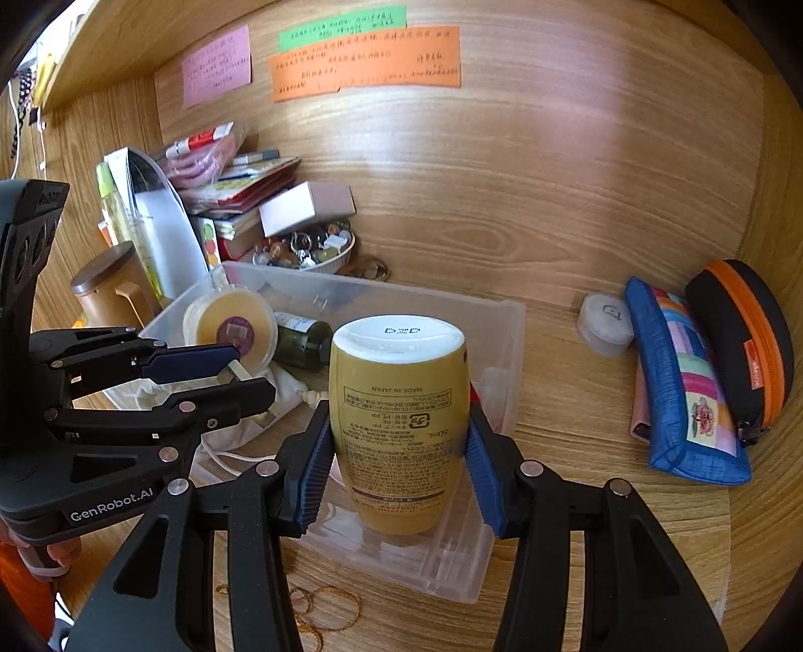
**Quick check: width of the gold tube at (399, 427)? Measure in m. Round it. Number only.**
0.05

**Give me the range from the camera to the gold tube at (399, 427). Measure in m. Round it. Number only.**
0.09

